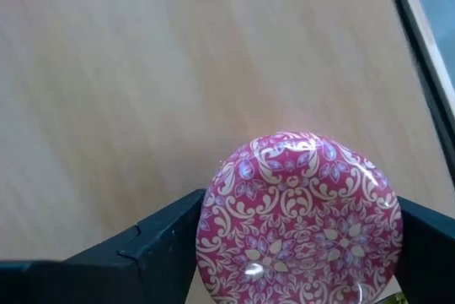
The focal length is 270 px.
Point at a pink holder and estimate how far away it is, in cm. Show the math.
Location: (301, 228)
Edges: (200, 217), (401, 217)
Size in pixels = 401 - 200 = 201 px
Physical size ≈ 5.6 cm
Depth = focal length * physical size / size in pixels = 270 * 5.6 / 201 = 7.5 cm
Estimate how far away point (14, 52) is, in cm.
9.2
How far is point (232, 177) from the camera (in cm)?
7.3
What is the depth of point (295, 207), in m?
0.073
